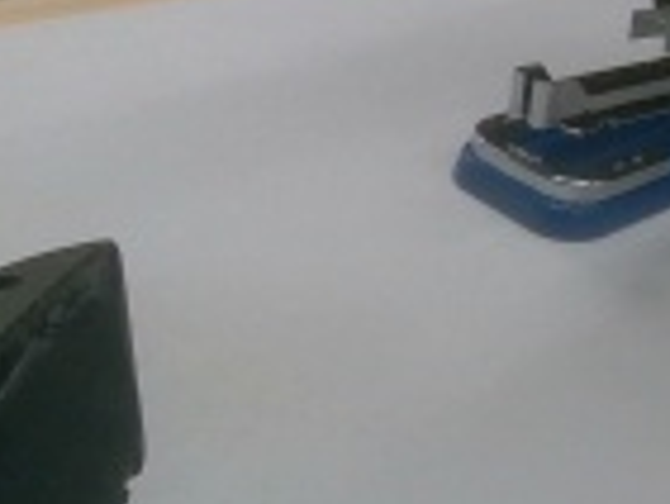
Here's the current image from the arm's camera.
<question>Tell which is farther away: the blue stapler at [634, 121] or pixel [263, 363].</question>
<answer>the blue stapler at [634, 121]</answer>
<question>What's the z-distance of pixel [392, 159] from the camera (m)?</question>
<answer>0.334 m</answer>
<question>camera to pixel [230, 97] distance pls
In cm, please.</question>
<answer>37.2 cm</answer>
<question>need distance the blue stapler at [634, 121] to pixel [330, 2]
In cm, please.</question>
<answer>19.0 cm</answer>
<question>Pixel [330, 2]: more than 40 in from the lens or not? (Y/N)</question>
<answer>N</answer>
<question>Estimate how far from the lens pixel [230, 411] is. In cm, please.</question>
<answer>23.1 cm</answer>
